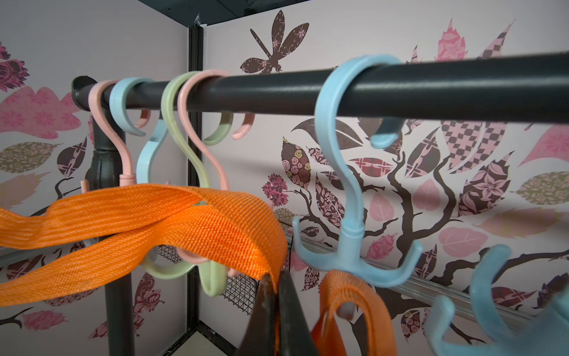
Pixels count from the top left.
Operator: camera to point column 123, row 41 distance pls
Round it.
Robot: 0.46 metres
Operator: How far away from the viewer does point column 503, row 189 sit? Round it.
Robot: 0.33 metres
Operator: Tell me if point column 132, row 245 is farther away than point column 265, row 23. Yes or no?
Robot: no
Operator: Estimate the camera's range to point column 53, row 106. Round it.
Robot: 0.38 metres
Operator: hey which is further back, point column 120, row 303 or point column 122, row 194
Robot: point column 120, row 303
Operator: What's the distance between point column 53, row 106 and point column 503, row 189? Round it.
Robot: 0.82 metres
